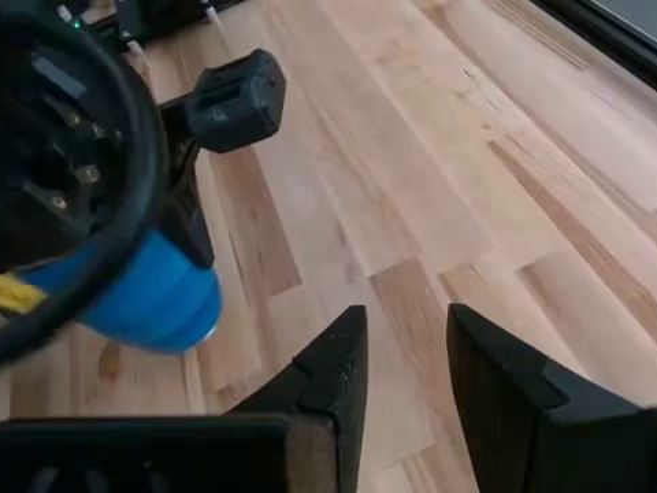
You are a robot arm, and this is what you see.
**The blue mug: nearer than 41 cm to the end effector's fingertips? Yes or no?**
Yes.

